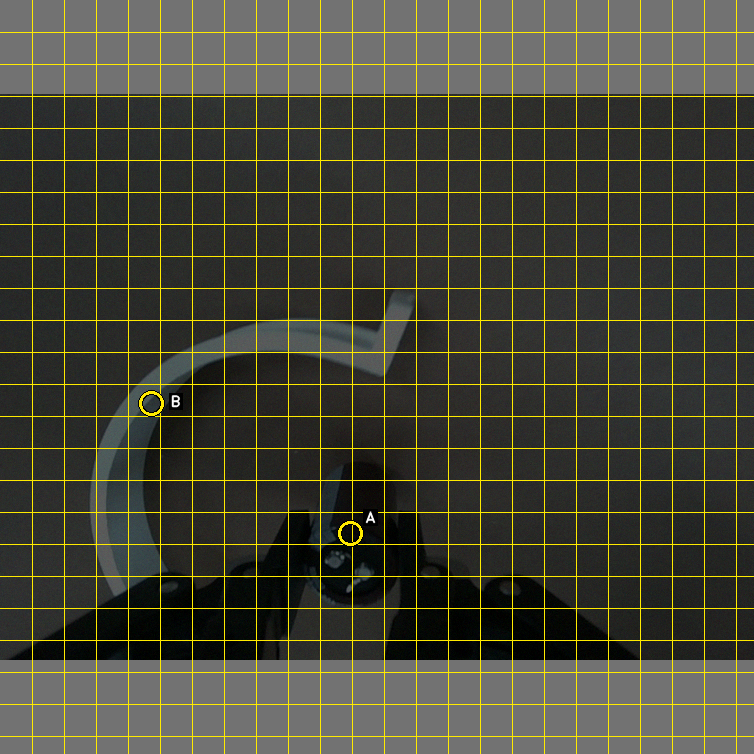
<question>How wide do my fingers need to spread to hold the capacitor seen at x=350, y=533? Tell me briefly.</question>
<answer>roughly 0.026 meters</answer>
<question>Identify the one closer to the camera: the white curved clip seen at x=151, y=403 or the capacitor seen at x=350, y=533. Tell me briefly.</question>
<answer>Going with the capacitor.</answer>
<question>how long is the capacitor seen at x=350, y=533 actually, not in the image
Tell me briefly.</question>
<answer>0.049 meters.</answer>
